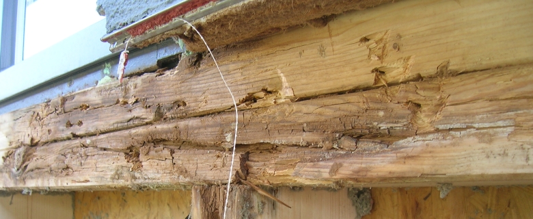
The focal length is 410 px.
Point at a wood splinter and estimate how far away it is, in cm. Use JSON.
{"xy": [262, 191], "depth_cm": 33.3}
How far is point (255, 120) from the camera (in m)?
0.327
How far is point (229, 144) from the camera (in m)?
0.337
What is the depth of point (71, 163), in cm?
44.4
